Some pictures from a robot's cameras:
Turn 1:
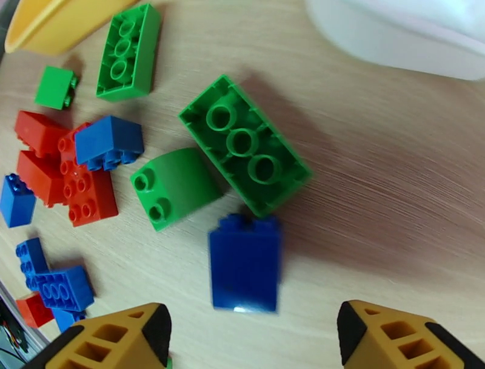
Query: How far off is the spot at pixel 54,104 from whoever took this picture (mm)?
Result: 141 millimetres
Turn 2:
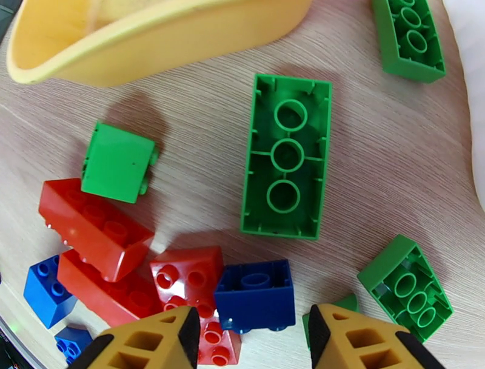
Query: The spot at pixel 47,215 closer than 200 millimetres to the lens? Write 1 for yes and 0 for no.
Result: 1
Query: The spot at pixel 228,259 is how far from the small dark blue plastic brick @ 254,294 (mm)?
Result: 35 millimetres
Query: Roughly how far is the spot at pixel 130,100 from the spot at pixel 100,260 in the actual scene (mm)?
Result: 84 millimetres
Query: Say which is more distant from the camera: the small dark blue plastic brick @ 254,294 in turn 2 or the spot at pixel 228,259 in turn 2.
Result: The spot at pixel 228,259 in turn 2
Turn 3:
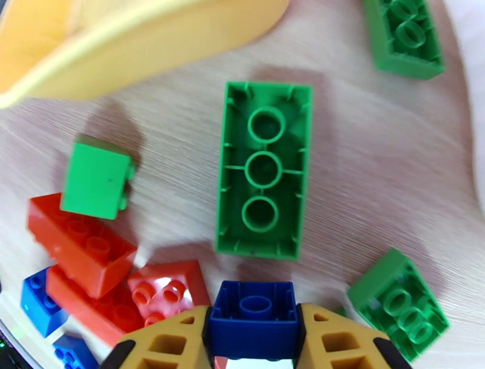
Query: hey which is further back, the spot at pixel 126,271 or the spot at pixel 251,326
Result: The spot at pixel 126,271
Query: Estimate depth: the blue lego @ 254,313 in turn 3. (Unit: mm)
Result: 83 millimetres
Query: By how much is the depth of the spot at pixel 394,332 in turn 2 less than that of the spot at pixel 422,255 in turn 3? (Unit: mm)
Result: 47 millimetres
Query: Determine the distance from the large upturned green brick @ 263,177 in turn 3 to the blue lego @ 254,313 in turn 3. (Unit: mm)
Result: 50 millimetres
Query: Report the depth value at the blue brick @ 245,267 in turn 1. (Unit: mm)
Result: 108 millimetres
